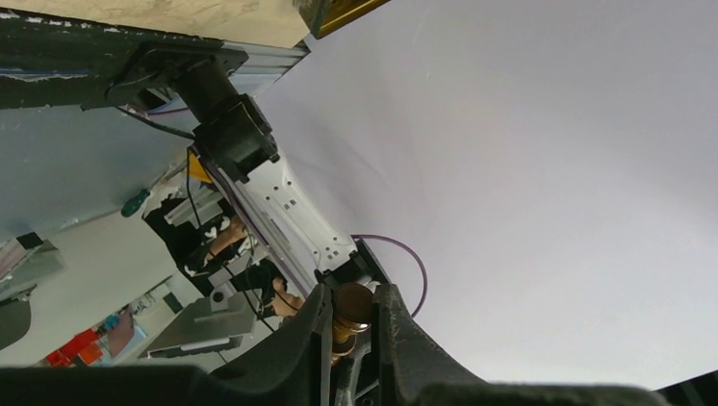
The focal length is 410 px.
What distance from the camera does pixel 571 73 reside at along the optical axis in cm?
66.0

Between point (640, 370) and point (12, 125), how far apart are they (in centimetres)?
100.4

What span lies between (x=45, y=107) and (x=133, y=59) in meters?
0.095

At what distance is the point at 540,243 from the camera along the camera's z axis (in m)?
0.740

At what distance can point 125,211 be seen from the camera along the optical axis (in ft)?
3.139

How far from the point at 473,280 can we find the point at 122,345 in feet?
8.920

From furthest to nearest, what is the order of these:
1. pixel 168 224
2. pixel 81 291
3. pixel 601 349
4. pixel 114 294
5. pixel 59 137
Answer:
pixel 114 294
pixel 81 291
pixel 168 224
pixel 601 349
pixel 59 137

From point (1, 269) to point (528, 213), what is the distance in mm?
949

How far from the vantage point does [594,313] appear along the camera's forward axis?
0.738 m

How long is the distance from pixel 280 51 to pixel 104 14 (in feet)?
1.182

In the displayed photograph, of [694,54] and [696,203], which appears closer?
[694,54]

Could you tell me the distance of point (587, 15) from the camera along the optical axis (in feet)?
2.081

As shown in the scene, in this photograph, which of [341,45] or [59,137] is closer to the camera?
[59,137]

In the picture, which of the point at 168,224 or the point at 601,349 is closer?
the point at 601,349

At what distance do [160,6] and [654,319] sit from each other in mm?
878

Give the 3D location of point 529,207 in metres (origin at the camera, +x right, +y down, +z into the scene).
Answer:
(0.309, 0.008, 0.730)

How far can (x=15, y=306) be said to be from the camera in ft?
6.813

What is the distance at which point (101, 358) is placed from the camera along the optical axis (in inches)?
101.40

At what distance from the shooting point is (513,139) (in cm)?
71.2

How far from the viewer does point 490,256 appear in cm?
77.4

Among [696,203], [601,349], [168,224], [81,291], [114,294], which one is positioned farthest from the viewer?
[114,294]

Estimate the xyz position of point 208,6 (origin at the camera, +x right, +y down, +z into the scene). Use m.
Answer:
(-0.159, -0.209, 0.453)

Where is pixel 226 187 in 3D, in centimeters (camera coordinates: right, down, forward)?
(-27.3, -3.2, 87.5)
